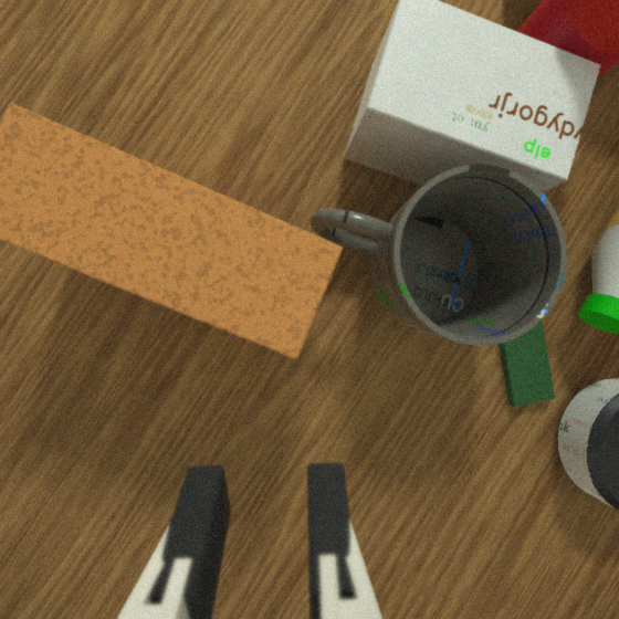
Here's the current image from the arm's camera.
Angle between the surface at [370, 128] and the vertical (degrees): 0°
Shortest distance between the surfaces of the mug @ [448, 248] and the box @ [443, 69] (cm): 1 centimeter
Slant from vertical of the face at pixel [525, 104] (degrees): 90°
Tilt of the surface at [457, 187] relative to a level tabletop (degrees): 86°
